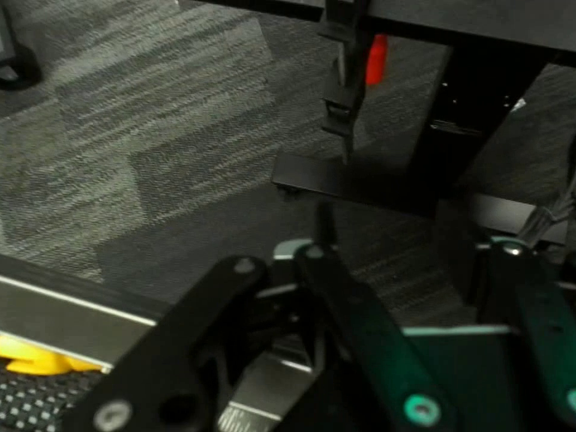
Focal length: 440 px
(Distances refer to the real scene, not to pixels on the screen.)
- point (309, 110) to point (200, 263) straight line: 0.54 m
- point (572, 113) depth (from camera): 1.17 m
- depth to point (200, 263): 1.25 m
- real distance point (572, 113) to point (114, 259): 1.36 m
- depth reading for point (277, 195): 1.26 m
